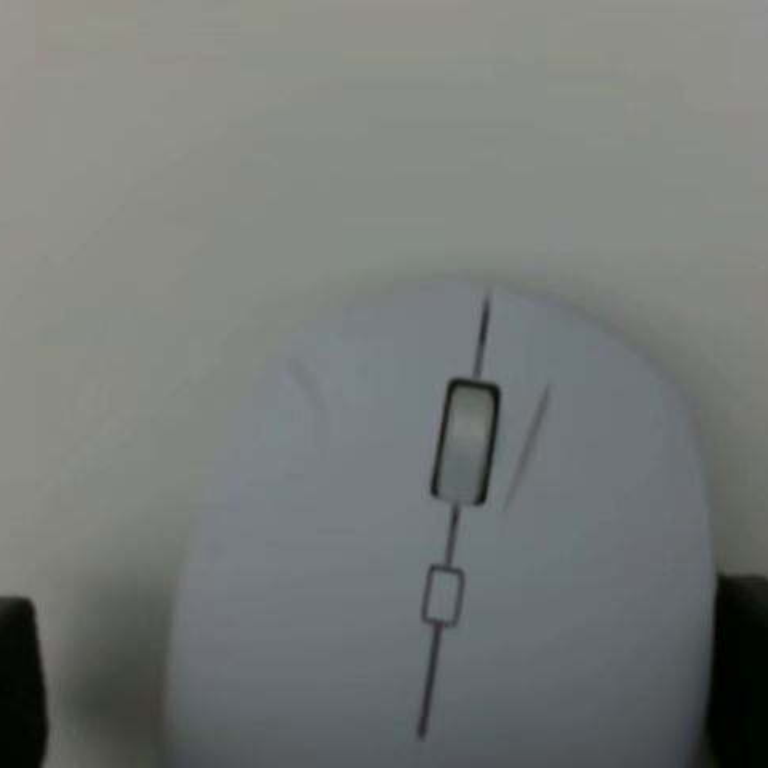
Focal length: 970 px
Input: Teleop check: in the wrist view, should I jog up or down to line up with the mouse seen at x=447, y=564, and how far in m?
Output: 0.007 meters up
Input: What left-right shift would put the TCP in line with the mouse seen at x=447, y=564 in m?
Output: 0.010 meters to the right
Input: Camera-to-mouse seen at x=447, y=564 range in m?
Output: around 0.121 meters
